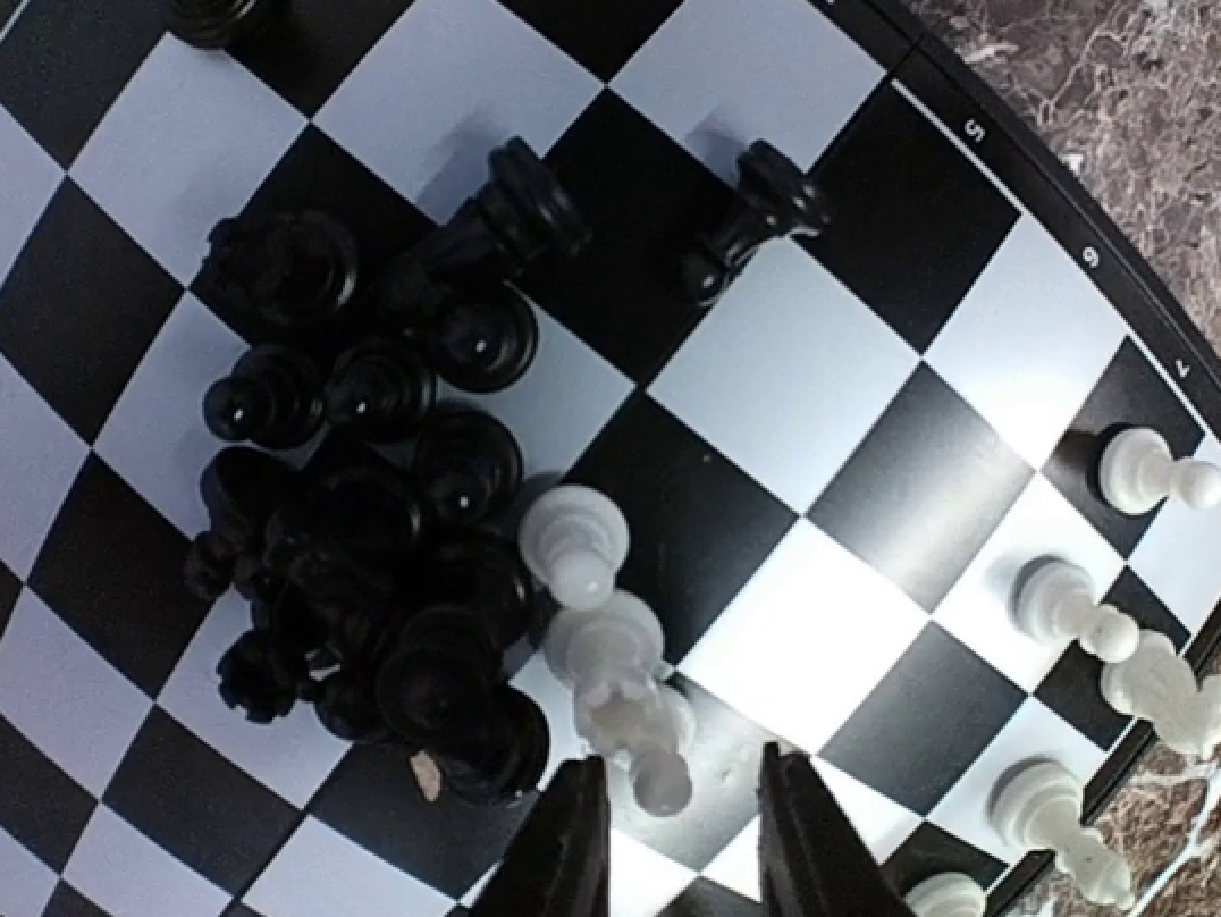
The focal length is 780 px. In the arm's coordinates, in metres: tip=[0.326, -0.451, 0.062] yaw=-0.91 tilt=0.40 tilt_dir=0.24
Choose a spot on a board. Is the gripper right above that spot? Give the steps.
Board: pixel (838, 452)
Going straight down, the gripper lands at: (679, 773)
Gap right in the image ≈ 0.030 m
Gap up in the image ≈ 0.040 m
Image right, in the arm's axes = (cos(yaw), sin(yaw)) = (cos(-0.91), sin(-0.91)) = (0.614, -0.790)
Image up, in the arm's axes = (-sin(yaw), cos(yaw)) = (0.790, 0.614)
Move = gap right × image right + gap up × image up = 0.030 × (0.614, -0.790) + 0.040 × (0.790, 0.614) = (0.050, 0.001) m
New position = tip + move = (0.326, -0.451) + (0.050, 0.001) = (0.376, -0.450) m
Length of the move = √(0.050² + 0.001²) = 0.050 m
Lined up (within 0.02 m)? 0.050 ≥ 0.02, so no
